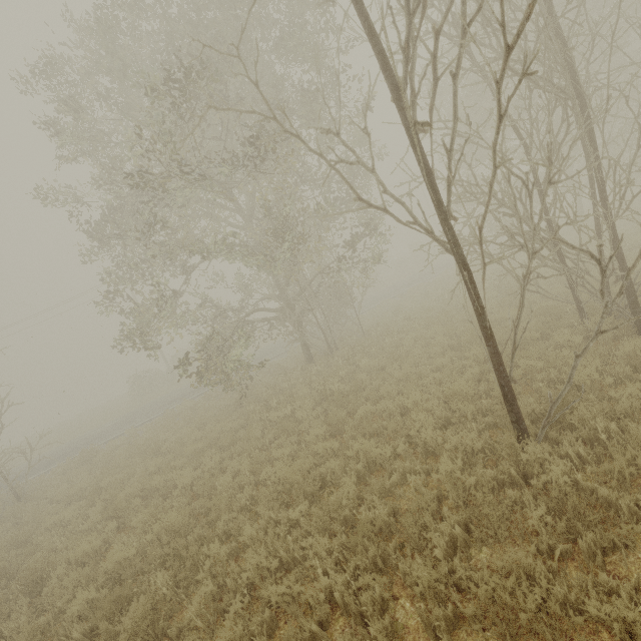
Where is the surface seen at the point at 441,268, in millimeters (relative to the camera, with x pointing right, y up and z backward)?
(10997, 4700, -29203)

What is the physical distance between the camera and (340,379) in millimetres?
10883

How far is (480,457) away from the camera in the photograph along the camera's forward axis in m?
5.26

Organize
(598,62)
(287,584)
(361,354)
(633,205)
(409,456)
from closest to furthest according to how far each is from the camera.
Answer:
(287,584), (409,456), (361,354), (598,62), (633,205)

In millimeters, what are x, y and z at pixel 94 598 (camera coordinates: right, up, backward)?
(-3947, -4858, -5602)

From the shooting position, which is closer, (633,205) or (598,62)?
(598,62)

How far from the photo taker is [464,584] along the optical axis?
351 cm

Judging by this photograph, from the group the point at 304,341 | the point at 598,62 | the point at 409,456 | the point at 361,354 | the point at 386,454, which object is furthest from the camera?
the point at 598,62

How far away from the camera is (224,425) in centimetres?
1136

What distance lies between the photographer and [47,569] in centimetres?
704

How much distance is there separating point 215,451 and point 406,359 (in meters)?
6.75

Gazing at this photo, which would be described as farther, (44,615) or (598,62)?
(598,62)

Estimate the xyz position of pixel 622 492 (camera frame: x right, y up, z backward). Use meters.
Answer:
(3.38, -1.92, -3.59)

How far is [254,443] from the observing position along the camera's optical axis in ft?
30.8

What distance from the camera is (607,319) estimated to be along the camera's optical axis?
24.2 ft

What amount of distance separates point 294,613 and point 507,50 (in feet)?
20.1

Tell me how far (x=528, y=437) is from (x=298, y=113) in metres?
12.2

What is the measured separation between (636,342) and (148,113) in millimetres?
11872

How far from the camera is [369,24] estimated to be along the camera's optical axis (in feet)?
12.9

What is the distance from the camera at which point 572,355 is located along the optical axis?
6.53m

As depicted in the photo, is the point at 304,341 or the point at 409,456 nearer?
the point at 409,456

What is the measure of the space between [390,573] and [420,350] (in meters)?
7.87

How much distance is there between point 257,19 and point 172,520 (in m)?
14.8
